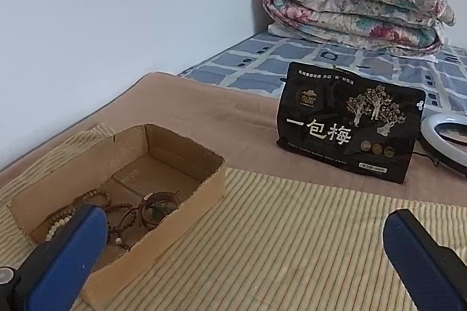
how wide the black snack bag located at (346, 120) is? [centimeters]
15.2 cm

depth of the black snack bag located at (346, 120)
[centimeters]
52.1 cm

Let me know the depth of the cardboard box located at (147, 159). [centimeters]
52.1 cm

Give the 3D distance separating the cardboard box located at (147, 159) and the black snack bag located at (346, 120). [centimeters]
32.7 cm

